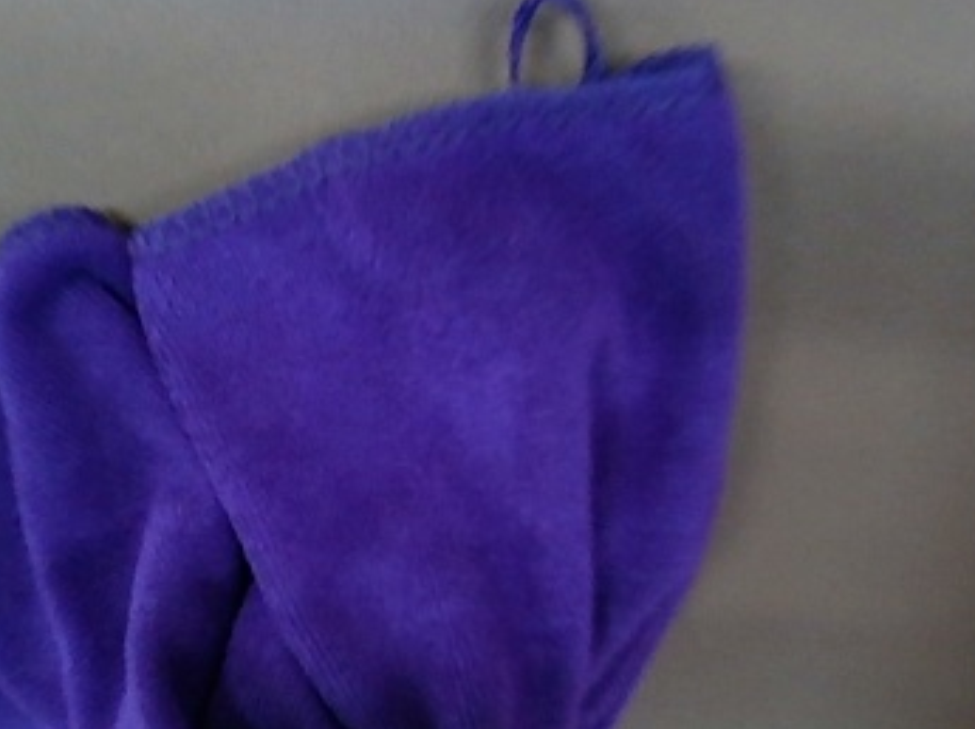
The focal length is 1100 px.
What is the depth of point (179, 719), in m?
0.188
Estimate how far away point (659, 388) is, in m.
0.182
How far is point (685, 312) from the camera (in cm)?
17.8
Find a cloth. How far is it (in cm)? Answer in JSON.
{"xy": [300, 493], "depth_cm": 18.5}
